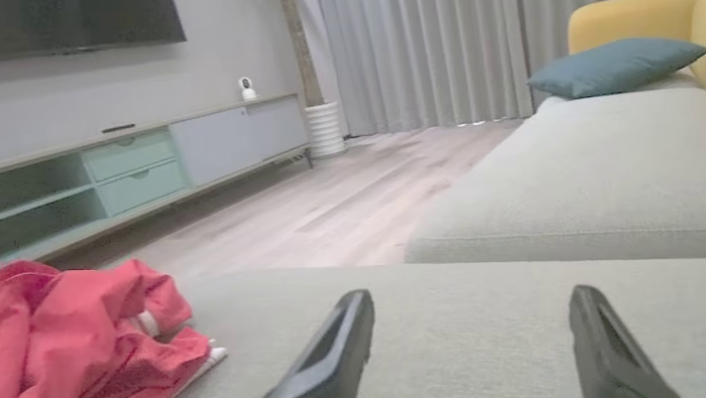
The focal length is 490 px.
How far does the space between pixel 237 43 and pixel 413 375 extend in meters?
3.481

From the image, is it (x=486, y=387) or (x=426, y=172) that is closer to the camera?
(x=486, y=387)

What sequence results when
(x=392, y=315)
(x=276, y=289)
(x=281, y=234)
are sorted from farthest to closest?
(x=281, y=234), (x=276, y=289), (x=392, y=315)

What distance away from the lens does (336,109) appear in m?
3.795

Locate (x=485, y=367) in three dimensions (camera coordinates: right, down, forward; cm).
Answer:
(8.3, 10.8, 29.6)

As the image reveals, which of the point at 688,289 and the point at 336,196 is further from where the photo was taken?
the point at 336,196

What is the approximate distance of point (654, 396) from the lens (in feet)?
0.215

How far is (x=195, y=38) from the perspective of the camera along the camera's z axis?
3272mm

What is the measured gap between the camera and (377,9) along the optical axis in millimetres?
4084

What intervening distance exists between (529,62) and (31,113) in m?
2.952

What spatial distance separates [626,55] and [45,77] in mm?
2455

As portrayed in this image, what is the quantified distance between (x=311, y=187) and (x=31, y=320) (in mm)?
2492

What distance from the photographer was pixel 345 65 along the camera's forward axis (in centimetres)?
437.2

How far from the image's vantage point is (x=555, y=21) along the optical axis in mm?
3412

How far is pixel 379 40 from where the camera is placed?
4.150 metres

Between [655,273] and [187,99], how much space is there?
3.109m

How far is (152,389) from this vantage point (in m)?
0.381

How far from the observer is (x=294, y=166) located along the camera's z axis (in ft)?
12.107

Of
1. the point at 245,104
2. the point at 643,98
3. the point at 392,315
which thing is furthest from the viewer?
the point at 245,104

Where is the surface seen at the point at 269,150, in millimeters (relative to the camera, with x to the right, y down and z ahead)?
(-477, -277, 3147)

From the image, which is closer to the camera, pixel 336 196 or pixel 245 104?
pixel 336 196

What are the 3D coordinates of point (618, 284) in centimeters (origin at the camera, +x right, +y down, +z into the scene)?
(21.0, 6.6, 35.5)

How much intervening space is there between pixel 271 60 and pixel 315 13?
77.6 cm
